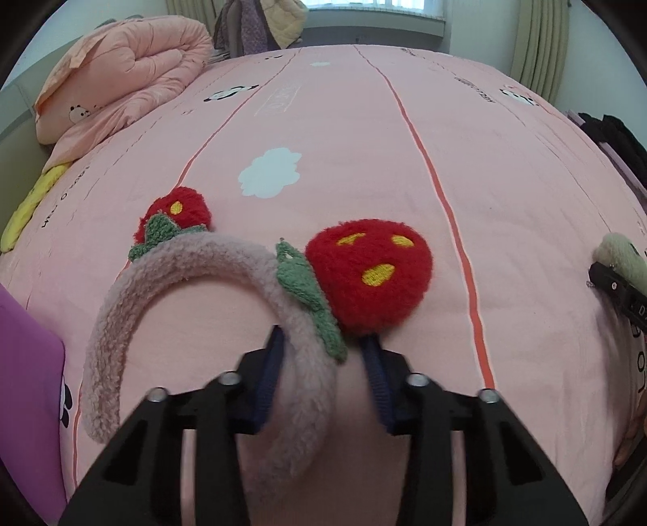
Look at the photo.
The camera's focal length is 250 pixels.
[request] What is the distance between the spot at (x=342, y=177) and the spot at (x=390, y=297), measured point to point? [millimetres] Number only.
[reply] 125
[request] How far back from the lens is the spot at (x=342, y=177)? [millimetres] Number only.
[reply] 189
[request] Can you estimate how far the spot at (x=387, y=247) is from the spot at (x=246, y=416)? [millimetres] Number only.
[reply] 87
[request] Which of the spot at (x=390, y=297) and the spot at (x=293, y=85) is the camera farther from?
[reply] spot at (x=293, y=85)
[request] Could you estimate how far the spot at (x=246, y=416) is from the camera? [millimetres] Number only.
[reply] 65
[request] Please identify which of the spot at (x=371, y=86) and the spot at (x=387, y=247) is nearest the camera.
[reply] spot at (x=387, y=247)
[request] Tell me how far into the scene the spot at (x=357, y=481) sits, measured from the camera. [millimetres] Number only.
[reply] 78
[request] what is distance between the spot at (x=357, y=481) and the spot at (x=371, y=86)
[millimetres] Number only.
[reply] 501
